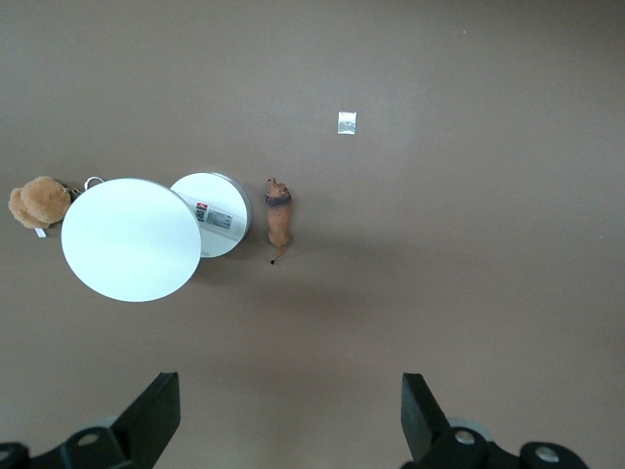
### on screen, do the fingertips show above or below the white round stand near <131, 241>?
below

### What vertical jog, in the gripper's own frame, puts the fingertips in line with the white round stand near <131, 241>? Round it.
4cm up

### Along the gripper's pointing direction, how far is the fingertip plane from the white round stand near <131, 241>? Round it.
18cm

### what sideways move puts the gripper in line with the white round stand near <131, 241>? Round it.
16cm left

